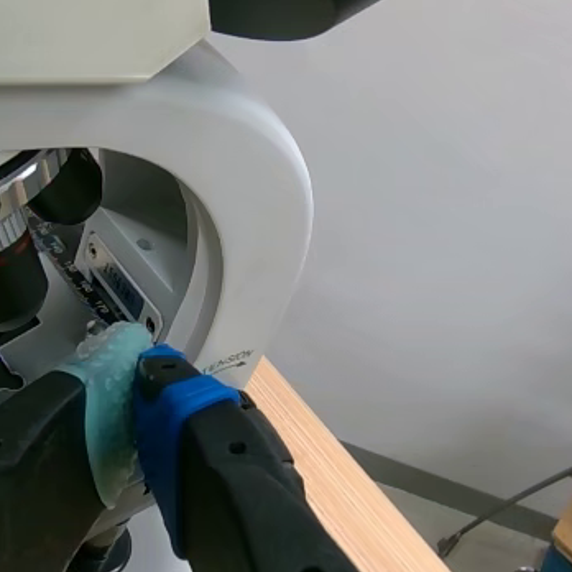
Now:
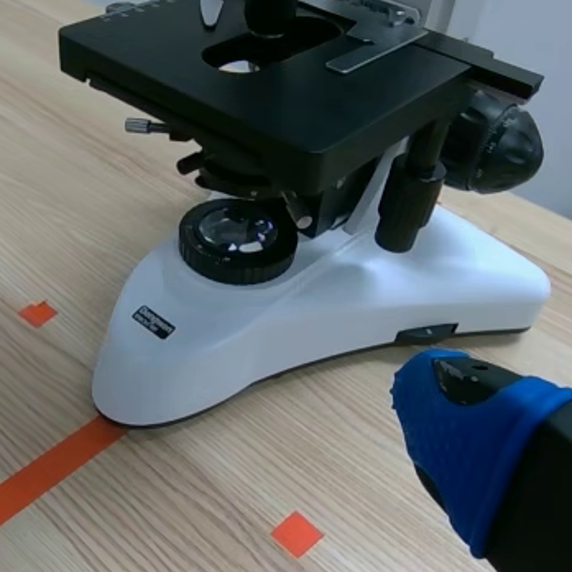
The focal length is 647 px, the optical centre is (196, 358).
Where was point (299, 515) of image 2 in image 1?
out of view
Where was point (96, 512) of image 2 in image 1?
out of view
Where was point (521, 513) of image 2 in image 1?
on the gripper
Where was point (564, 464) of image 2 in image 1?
on the gripper
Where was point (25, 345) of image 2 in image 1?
out of view
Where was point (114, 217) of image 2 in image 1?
out of view
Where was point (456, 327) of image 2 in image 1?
out of view
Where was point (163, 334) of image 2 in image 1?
out of view
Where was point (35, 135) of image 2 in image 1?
out of view
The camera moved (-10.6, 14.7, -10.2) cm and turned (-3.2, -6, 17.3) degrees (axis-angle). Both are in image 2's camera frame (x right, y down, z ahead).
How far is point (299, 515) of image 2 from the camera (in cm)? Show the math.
In image 1: out of view, so can't triangulate
Depth by eye ~ 32.7 cm
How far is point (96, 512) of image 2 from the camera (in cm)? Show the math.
In image 1: out of view, so can't triangulate
Depth by eye ~ 32.1 cm
